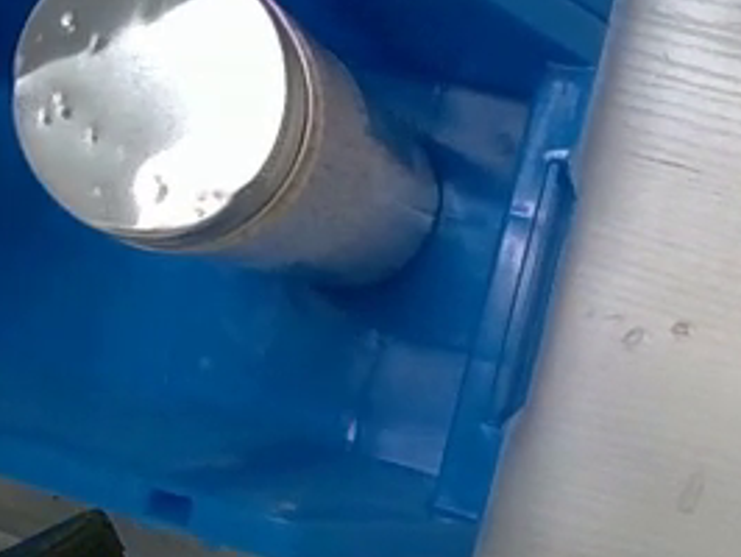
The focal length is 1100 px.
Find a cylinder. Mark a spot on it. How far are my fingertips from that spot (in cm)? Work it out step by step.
Where the fingertips would meet: pixel (441, 545), depth ≈ 14.9 cm
Cylinder: pixel (188, 121), depth ≈ 20.8 cm
Forward = object depth - fingertip depth = 20.8 - 14.9 = 5.9 cm
Right of the fingertips ≈ -5.1 cm
Down from the fingertips ≈ -7.4 cm
Distance = sqrt(forward^2 + right^2 + down^2) = sqrt(5.9^2 + (-5.1)^2 + (-7.4)^2) = 10.8 cm
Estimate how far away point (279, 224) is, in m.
0.227
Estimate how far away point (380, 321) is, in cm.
36.0
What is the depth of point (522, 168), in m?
0.298
